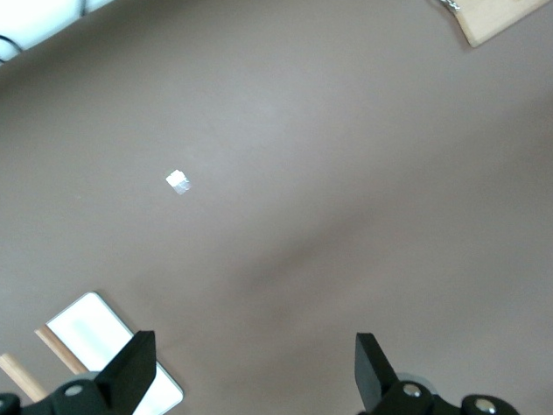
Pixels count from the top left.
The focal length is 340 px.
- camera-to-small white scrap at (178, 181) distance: 541 mm
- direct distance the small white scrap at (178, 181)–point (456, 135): 459 mm
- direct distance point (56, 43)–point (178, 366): 548 mm
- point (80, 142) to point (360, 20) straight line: 475 mm
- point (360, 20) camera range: 526 mm
